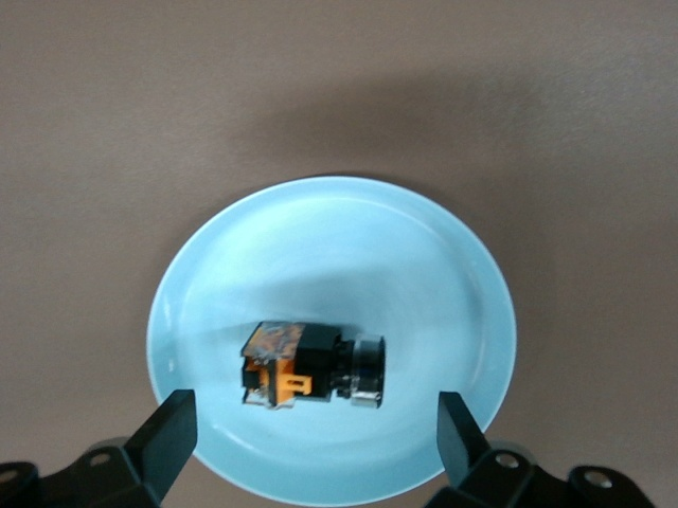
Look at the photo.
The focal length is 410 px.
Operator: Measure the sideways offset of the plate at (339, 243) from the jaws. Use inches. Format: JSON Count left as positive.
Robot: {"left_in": -0.3}
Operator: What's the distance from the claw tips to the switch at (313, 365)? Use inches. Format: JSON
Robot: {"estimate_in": 1.0}
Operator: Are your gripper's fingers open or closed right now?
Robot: They are open, with a wide gap between them.
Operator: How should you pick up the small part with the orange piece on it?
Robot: Grip gently across its black body
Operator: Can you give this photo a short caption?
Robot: Small electrical part on a light blue plate
